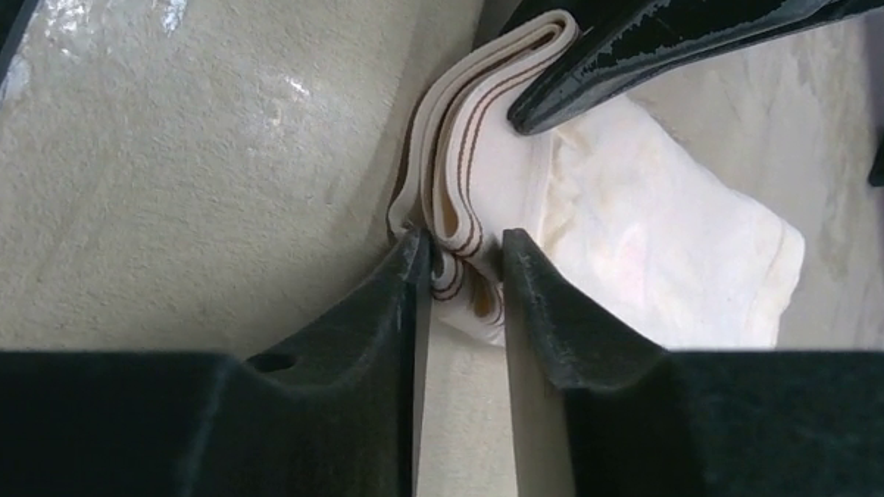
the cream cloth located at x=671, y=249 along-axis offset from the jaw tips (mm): 41
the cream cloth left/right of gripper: right
